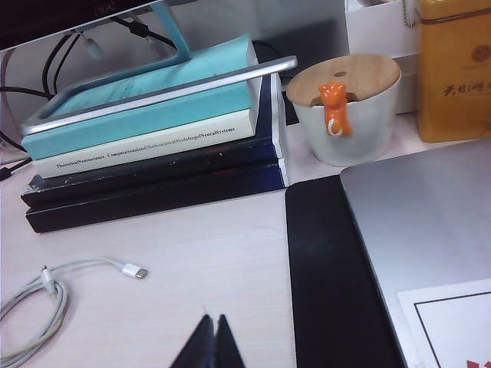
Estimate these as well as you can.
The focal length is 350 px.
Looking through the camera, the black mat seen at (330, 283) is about 9.5 in away.
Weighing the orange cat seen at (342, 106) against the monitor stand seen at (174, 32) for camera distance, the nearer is the orange cat.
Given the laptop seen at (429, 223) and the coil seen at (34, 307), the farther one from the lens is the coil.
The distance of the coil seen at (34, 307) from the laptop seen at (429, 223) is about 12.7 in.
